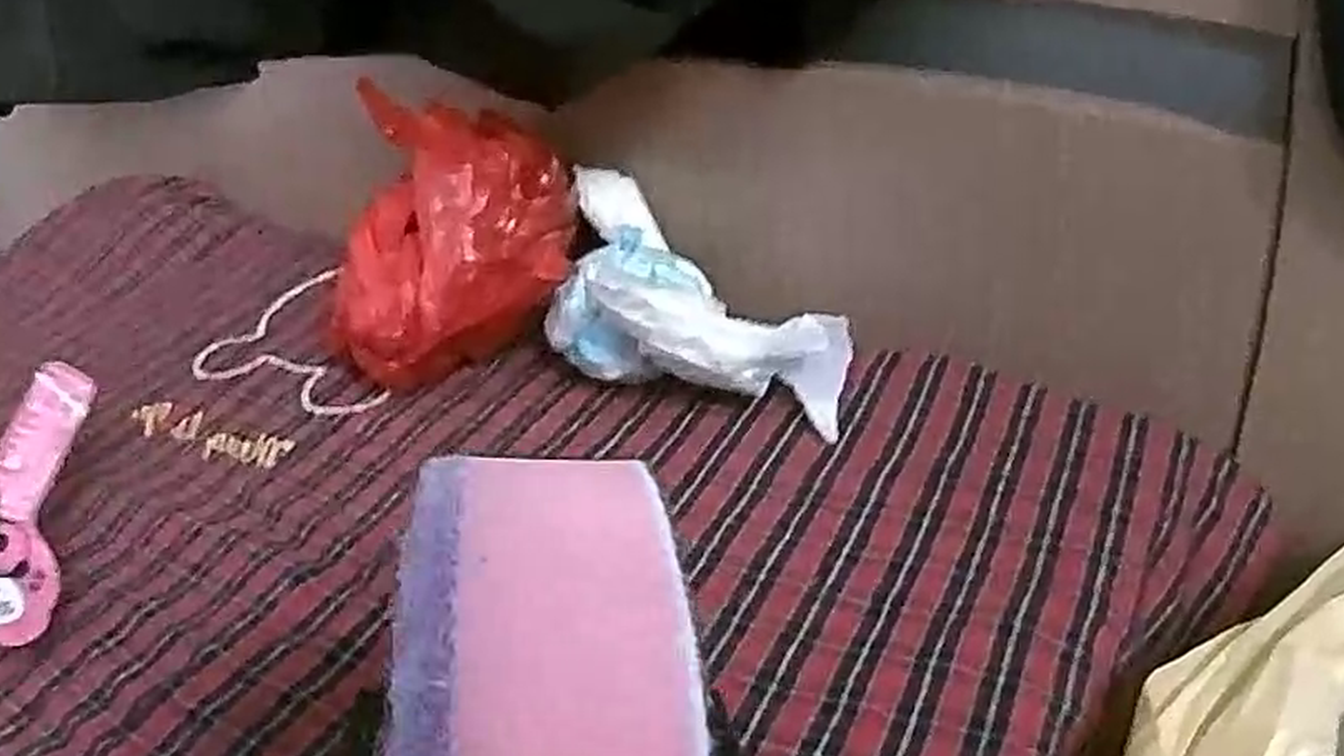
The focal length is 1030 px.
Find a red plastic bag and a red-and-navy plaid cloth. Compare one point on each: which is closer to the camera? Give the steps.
Red plastic bag: at (462, 247), depth ≈ 32.2 cm
Red-and-navy plaid cloth: at (925, 601), depth ≈ 23.8 cm
Comparison: 23.8 < 32.2
Closer: red-and-navy plaid cloth
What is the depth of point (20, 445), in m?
0.282
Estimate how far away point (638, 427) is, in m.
0.321
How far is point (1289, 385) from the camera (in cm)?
23.8
